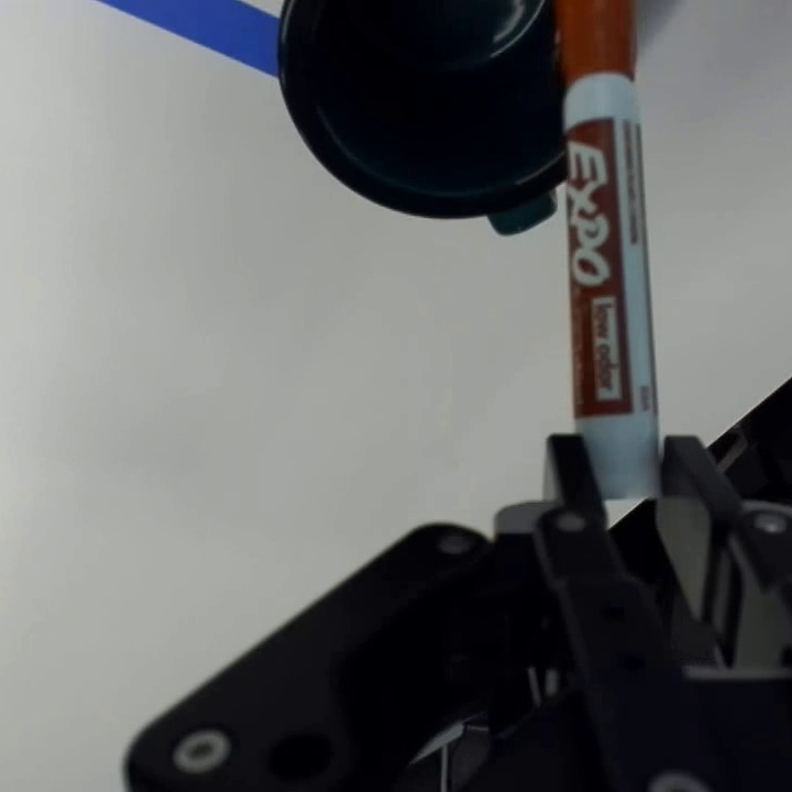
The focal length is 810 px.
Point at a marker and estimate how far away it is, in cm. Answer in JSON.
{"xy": [607, 246], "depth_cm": 17.5}
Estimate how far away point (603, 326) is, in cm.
17.3
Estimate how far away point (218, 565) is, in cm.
63.5
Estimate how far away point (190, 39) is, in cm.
31.3
